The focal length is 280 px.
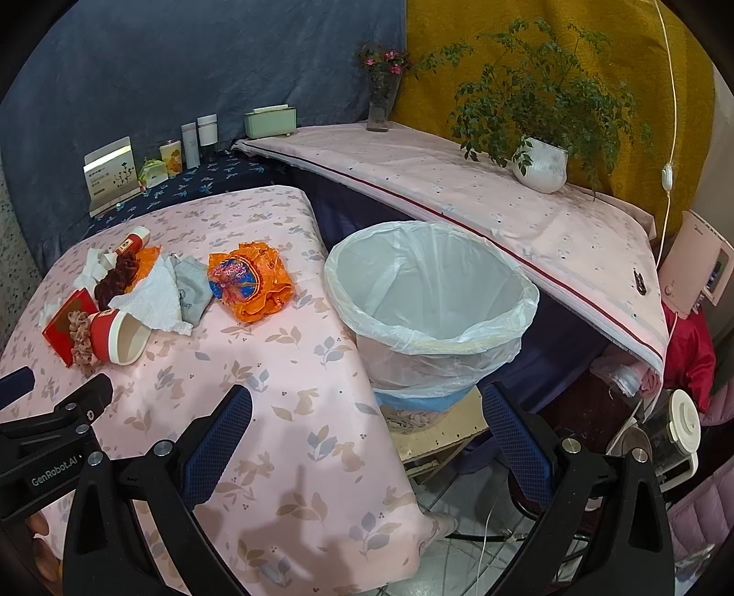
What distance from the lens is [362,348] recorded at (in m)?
0.27

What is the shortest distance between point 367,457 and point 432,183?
0.49 m

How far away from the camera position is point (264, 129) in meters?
0.85

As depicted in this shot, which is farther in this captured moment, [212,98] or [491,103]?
[212,98]

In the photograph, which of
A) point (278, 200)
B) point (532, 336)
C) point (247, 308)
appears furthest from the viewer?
point (532, 336)

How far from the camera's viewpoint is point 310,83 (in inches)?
36.47

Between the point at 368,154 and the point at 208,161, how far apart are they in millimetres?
721

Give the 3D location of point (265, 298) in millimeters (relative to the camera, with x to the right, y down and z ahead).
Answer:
(-106, -10, 279)

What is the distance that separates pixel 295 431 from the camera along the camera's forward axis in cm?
19.3

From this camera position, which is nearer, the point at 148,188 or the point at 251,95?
the point at 148,188

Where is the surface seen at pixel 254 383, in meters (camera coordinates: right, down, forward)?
(-0.096, 0.063, 0.221)

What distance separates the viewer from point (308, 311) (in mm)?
281

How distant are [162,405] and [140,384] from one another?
4.2cm

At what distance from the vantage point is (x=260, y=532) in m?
0.13

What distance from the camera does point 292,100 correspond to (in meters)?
0.95

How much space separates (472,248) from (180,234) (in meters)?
0.48

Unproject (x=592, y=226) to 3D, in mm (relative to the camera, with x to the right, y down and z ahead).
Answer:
(515, -189, 487)

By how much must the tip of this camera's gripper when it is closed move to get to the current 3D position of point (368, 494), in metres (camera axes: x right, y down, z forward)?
(-0.001, 0.089, 0.033)

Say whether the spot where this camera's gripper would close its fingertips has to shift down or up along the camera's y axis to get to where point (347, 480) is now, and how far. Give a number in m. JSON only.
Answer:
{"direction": "down", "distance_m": 0.081}

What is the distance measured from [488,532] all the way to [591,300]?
0.82 meters

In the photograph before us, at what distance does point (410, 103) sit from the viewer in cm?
103.1

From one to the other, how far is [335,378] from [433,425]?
282 millimetres

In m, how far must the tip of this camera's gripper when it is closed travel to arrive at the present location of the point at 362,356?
0.15

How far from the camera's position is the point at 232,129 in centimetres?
89.3

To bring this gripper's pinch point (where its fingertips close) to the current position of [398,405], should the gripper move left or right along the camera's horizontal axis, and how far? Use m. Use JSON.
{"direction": "right", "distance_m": 0.031}

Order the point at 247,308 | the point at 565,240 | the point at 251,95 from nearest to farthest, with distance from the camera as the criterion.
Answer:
1. the point at 247,308
2. the point at 565,240
3. the point at 251,95

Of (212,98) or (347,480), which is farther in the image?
(212,98)
